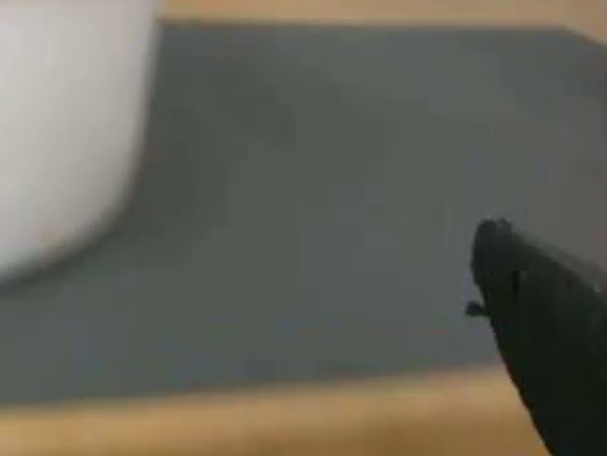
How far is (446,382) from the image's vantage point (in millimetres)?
253

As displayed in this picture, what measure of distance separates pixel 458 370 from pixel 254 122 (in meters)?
0.194

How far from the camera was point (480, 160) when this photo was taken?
41.3 cm

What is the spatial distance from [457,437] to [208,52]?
12.93 inches

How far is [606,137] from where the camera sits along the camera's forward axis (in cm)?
47.3

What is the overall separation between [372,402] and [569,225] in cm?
17.0

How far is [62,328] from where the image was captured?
0.230 meters

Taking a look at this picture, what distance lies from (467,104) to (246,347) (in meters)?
0.293

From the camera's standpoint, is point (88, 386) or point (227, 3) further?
point (227, 3)

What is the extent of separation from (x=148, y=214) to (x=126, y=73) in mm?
63

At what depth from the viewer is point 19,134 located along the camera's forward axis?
0.219 meters

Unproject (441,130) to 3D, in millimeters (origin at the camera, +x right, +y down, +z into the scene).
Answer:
(84, -46, 443)

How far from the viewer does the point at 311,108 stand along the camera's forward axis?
43.8 cm

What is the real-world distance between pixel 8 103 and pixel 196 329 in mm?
92

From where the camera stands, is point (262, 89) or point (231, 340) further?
point (262, 89)

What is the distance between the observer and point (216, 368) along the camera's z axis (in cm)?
23.3

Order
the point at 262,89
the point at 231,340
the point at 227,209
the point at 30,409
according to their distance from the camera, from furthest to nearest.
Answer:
the point at 262,89
the point at 227,209
the point at 231,340
the point at 30,409

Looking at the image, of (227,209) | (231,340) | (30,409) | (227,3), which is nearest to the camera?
(30,409)

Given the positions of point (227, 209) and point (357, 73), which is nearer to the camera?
point (227, 209)

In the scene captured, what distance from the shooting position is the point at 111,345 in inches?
9.03

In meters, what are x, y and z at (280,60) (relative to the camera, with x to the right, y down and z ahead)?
(-0.019, -0.096, 0.514)

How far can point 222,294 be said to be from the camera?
0.265 meters

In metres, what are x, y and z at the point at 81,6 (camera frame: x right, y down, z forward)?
(-0.076, -0.058, 0.218)
